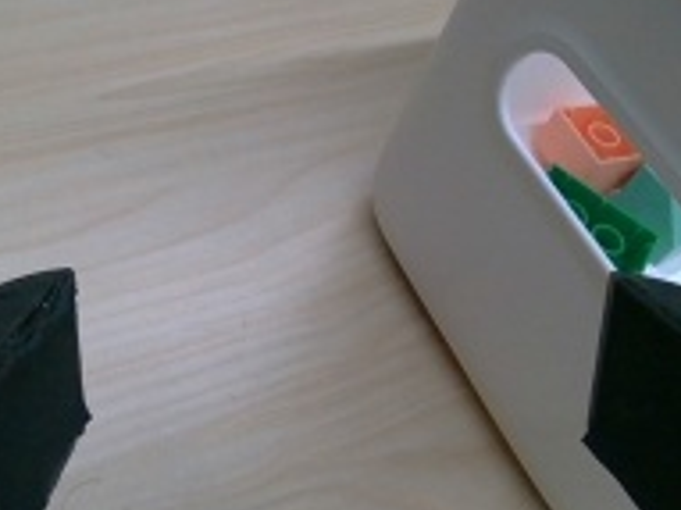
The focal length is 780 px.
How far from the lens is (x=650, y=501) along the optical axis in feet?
0.298

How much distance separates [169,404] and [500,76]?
5.21 inches

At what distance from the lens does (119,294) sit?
24.3 centimetres

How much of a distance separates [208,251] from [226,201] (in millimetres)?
24

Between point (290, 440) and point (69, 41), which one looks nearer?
point (290, 440)

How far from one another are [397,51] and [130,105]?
5.13 inches

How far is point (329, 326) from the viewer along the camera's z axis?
10.36 inches

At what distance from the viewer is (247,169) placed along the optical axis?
0.290m

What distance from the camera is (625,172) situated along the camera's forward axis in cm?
31.9

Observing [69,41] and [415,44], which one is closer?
[69,41]

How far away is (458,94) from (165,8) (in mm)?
158

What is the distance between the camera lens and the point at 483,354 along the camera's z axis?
245 millimetres

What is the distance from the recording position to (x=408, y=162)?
254 mm

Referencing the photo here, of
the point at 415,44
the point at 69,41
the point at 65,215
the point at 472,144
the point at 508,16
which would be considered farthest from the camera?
the point at 415,44

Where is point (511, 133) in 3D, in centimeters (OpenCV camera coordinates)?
(4.4, -3.2, 21.0)

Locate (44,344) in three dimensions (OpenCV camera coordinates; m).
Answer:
(-0.034, 0.010, 0.085)

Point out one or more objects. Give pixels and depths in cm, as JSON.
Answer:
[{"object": "orange brick", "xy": [593, 137], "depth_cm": 32.0}, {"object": "green brick", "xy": [615, 222], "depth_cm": 28.9}, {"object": "bin wall", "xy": [518, 322], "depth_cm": 22.7}]

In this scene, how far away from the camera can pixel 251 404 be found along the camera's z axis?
9.34 inches
